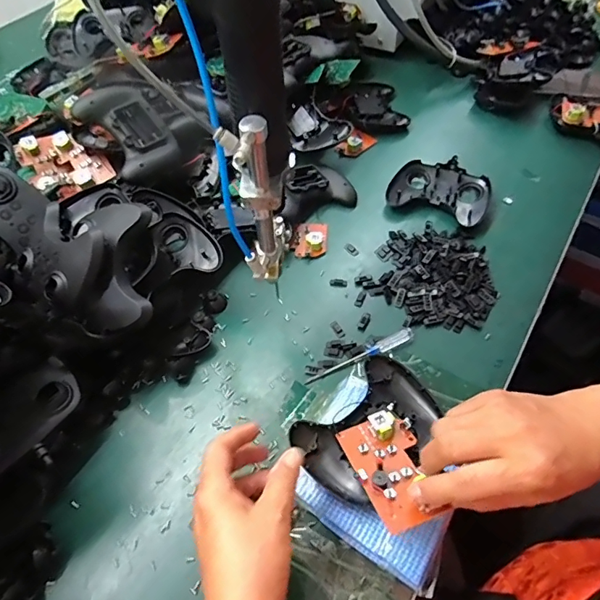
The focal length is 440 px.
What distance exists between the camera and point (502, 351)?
441 millimetres

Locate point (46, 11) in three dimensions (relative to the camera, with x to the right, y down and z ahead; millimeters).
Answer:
(-530, -604, 927)

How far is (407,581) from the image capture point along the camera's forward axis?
1.059 feet

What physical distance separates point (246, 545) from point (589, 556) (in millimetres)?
300

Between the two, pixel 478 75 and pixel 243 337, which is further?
pixel 478 75

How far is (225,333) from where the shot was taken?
480mm

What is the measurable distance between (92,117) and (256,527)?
49.7cm

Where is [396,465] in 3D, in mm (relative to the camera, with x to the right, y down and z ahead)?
(73, 125, 336)

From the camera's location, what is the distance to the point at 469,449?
277mm

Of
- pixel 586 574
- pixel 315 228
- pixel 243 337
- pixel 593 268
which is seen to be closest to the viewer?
pixel 586 574

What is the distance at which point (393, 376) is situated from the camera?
40.1 cm

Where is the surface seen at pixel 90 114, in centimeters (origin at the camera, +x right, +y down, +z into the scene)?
(-25.0, -22.3, 53.1)

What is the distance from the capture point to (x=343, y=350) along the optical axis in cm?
45.1

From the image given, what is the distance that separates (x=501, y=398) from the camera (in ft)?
1.020

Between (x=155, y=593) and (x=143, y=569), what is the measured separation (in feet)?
0.066

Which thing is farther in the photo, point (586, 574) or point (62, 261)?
point (62, 261)

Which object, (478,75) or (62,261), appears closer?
(62,261)

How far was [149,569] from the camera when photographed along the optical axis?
1.152ft

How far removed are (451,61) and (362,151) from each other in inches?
8.91

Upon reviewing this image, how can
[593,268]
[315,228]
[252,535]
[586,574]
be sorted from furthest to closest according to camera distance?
1. [593,268]
2. [315,228]
3. [586,574]
4. [252,535]

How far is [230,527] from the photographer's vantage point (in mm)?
273

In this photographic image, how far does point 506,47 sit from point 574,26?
0.480ft

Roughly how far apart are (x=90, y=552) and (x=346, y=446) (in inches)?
8.90
